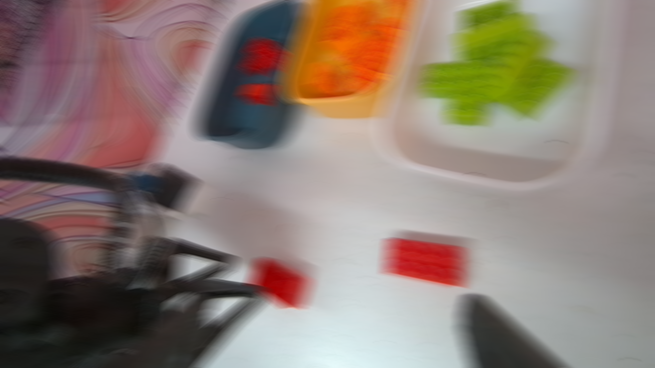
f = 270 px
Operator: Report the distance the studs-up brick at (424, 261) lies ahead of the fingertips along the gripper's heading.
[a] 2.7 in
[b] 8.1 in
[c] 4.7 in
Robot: [c]
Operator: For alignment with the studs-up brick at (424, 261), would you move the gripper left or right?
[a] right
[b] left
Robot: [a]
